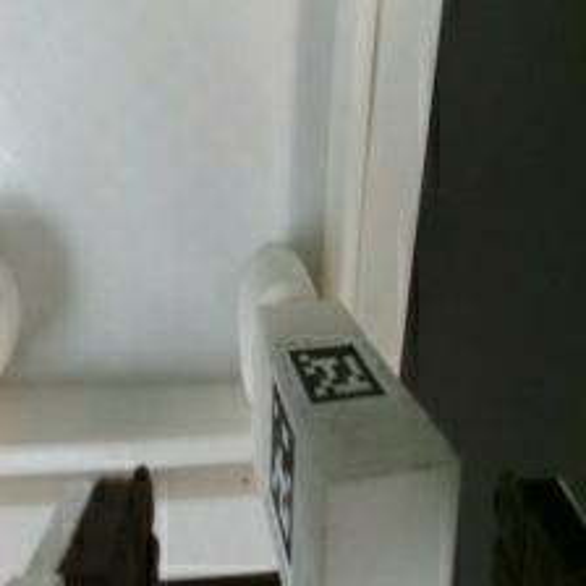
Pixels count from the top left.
[INFO] more distant of point 427,244 / point 236,105: Point 427,244.
[INFO] depth at point 537,155: 19.1 centimetres.
[INFO] range to point 270,524: 12.0 centimetres.
[INFO] point 121,244 observed depth: 16.3 centimetres.
[INFO] point 247,432 z-depth: 16.3 centimetres.
[INFO] point 404,56 distance to camera: 14.2 centimetres.
